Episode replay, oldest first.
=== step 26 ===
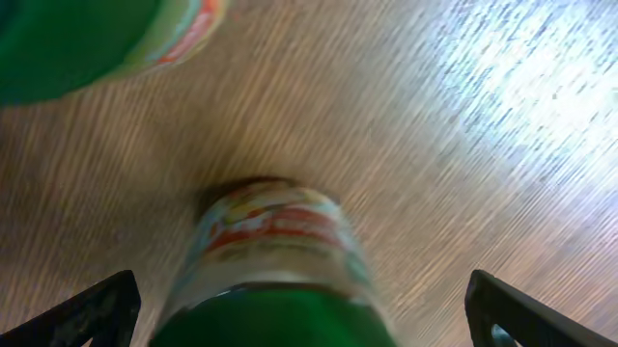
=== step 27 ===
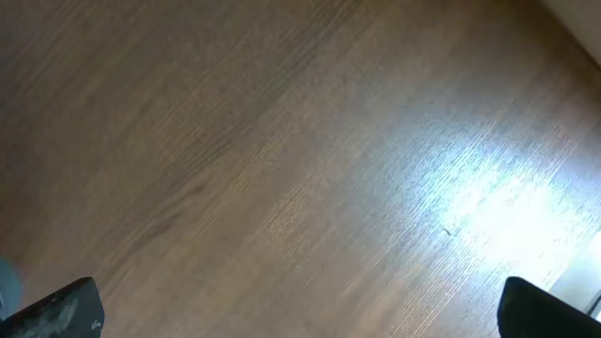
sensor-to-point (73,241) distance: 14.3 inches.
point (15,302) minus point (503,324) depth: 10.3 inches.
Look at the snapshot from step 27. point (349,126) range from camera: 15.2 inches.
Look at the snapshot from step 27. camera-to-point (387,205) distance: 15.7 inches.
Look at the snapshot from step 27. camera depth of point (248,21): 14.2 inches.
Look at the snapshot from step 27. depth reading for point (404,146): 15.5 inches.
